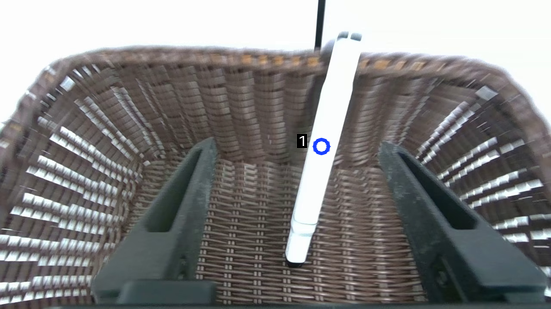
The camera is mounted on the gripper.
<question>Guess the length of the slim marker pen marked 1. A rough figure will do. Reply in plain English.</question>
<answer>It measures roughly 0.16 metres.</answer>
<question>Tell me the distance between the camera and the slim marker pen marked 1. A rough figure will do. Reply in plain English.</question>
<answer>Its depth is about 0.16 metres.</answer>
